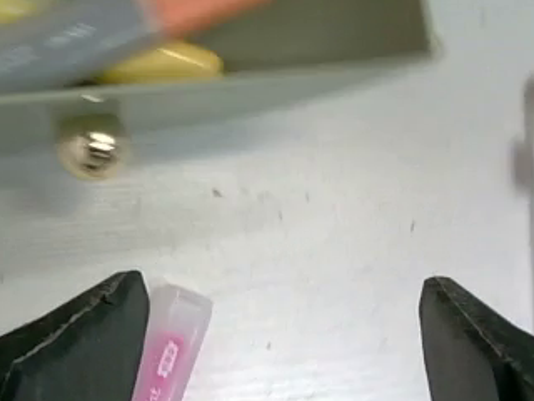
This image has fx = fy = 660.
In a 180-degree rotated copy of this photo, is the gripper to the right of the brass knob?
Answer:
No.
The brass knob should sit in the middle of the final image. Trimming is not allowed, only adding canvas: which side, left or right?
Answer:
Left.
